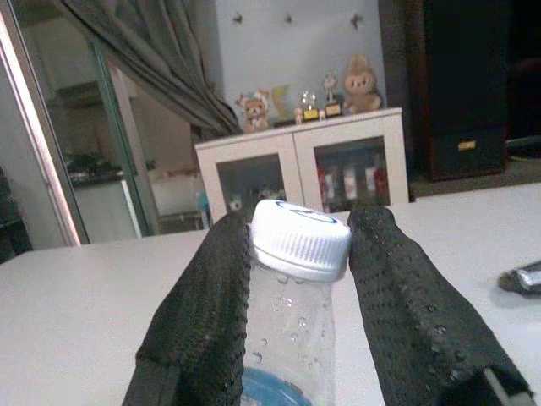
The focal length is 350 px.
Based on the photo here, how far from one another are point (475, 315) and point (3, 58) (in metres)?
1.906

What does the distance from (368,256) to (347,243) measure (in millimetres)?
11

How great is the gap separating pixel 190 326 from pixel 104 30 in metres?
1.556

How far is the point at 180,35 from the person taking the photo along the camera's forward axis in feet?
4.283

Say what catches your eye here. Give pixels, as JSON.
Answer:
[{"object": "clear plastic bottle", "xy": [297, 293]}, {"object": "glass door", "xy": [77, 151]}]

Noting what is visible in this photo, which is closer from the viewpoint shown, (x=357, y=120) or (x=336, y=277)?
(x=336, y=277)

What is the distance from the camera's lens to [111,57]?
4.386ft

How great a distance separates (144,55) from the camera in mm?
1329

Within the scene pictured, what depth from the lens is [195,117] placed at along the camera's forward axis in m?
1.415

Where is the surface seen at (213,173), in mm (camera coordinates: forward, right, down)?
(1199, -209, -107)

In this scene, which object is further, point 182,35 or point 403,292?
point 182,35

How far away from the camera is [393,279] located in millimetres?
67

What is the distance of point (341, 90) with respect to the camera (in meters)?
1.365

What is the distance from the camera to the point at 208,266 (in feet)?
0.237

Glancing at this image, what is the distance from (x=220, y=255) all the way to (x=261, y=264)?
20 millimetres

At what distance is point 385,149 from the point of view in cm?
113.2

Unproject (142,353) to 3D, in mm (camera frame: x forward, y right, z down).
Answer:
(61, -23, 27)

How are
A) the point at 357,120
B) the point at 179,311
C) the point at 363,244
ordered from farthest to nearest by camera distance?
the point at 357,120 → the point at 363,244 → the point at 179,311
